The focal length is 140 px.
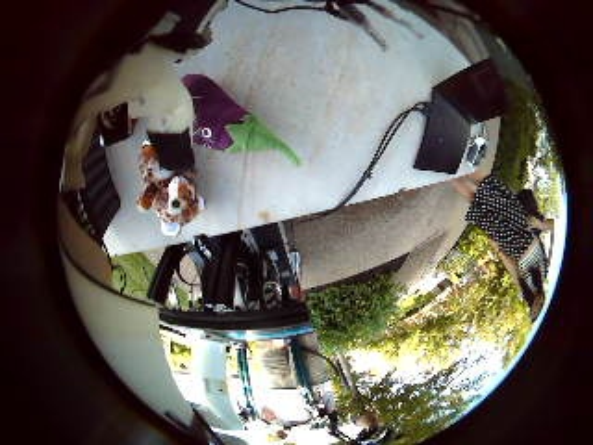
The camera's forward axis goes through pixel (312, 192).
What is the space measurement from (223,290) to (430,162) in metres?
0.648

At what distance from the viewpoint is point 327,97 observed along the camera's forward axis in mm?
208

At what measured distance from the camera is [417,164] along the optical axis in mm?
330

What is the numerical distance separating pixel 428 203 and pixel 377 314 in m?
1.486

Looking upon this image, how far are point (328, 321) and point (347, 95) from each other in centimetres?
195.6

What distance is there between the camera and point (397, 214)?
120.8cm

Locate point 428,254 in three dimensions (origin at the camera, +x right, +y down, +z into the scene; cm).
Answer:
(242.0, 103.5, 219.4)

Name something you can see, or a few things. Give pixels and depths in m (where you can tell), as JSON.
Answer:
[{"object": "black box", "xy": [458, 115]}, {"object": "person", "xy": [504, 217]}, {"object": "white table", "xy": [325, 84], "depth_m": 0.194}, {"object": "purple eggplant toy", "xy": [219, 121]}]

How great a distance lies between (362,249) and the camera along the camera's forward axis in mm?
1358

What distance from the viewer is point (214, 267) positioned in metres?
0.264

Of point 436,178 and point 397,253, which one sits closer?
point 436,178

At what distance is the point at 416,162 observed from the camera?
33.3 cm

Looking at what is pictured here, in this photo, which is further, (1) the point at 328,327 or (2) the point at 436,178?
(1) the point at 328,327

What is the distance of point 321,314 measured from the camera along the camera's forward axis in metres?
1.423

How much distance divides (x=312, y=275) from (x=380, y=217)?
92.7 cm

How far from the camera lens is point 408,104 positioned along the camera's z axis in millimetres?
237

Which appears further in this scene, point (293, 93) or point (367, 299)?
point (367, 299)

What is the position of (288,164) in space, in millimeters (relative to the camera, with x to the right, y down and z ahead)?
(-45, -78, 264)
